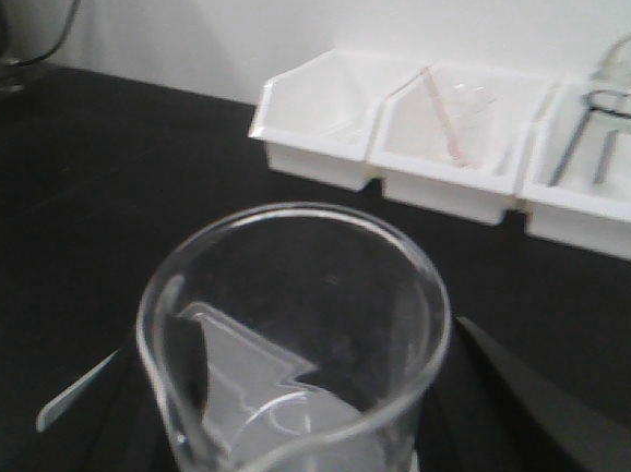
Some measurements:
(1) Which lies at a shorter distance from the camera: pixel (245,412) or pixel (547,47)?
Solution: That's pixel (245,412).
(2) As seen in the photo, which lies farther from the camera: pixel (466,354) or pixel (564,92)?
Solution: The farther one is pixel (564,92).
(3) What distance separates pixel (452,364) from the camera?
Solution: It's 3.8 in away.
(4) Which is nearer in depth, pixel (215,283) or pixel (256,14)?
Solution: Going with pixel (215,283).
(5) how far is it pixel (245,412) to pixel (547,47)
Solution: Straight line: 27.4 in.
